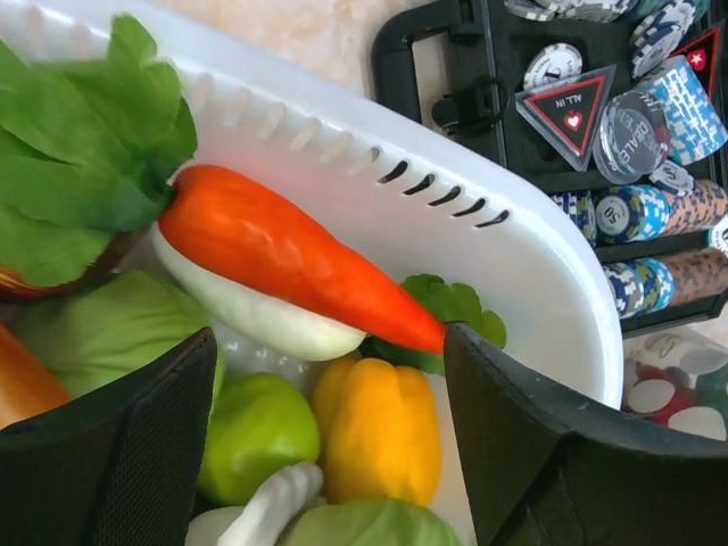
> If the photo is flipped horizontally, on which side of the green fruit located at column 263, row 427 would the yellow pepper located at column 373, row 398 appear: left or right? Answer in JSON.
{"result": "left"}
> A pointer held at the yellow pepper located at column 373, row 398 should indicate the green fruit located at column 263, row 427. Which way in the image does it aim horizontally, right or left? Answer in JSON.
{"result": "left"}
